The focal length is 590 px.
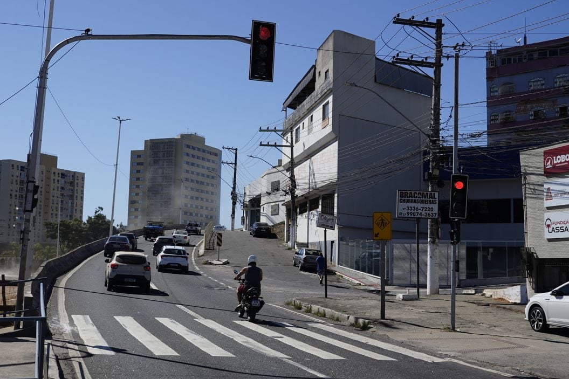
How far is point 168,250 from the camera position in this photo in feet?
113

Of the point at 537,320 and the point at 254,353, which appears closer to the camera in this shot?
the point at 254,353

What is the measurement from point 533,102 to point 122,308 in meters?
56.2

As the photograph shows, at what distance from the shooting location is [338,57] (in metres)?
50.6

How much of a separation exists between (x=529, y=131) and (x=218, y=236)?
30663mm

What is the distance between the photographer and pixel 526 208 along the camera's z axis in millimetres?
23010

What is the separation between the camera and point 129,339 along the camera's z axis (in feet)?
38.3

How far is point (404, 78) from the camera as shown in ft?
178

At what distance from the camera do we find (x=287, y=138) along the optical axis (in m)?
65.6

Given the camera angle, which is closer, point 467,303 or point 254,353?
point 254,353

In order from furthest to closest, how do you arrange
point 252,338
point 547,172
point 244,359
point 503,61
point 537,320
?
point 503,61
point 547,172
point 537,320
point 252,338
point 244,359

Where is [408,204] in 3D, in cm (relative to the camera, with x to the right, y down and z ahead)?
(395, 48, 1878)

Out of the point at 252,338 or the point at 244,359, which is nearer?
the point at 244,359

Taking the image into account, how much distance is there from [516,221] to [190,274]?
1069 inches

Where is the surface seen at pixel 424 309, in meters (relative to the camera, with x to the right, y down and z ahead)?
(4.74, 4.07, 20.01)

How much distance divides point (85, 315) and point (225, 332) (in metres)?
4.34

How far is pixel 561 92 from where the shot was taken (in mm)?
60143

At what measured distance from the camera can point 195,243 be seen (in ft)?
222

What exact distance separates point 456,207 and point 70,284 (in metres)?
16.1

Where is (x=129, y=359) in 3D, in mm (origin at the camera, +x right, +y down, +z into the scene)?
(-2511, 2763, 9570)

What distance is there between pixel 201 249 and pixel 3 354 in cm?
4603

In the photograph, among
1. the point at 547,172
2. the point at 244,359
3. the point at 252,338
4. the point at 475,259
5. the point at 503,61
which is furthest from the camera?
the point at 503,61

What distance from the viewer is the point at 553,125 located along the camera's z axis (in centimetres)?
5809
